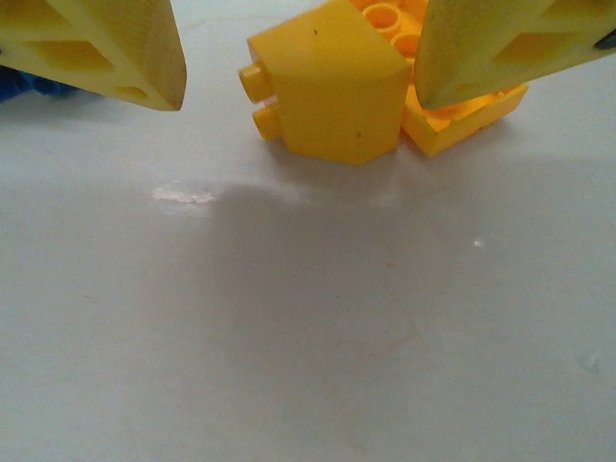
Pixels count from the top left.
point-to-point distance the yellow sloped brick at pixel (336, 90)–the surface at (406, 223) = 40 mm.
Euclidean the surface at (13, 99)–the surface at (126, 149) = 55 mm.
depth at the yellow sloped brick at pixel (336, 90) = 88 mm.
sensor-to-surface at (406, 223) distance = 103 mm.
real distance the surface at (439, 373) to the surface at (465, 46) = 69 mm.
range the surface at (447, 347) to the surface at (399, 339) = 11 mm.
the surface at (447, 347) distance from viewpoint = 90 mm.
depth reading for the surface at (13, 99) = 138 mm.
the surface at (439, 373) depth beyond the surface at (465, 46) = 20 mm.
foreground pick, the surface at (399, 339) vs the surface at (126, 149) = The surface at (399, 339).
